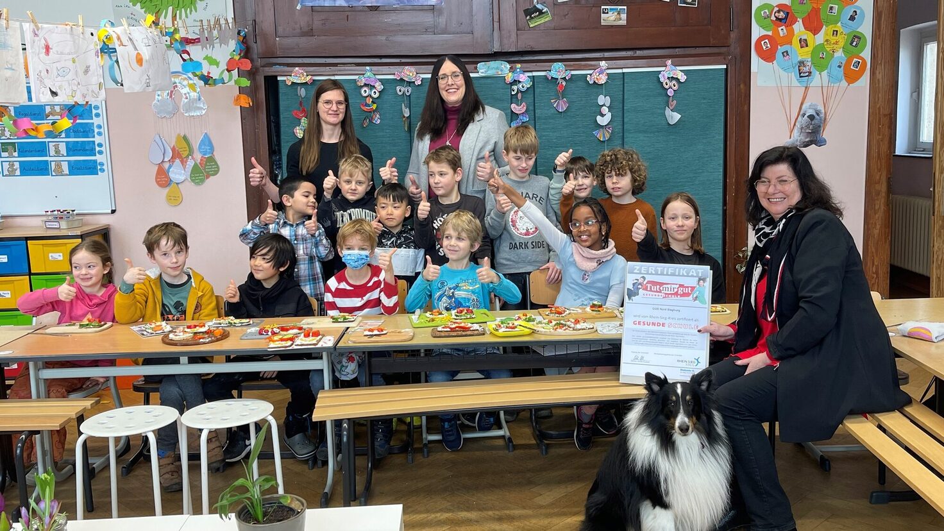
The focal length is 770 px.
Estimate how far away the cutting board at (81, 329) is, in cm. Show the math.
Edges: (43, 330), (111, 326)
Physical size ≈ 30.4 cm
Size in pixels = √((111 − 43)² + (330 − 326)²) = 68 px
Depth = focal length × physical size / size in pixels = 770 × 30.4 / 68 = 344.2 cm
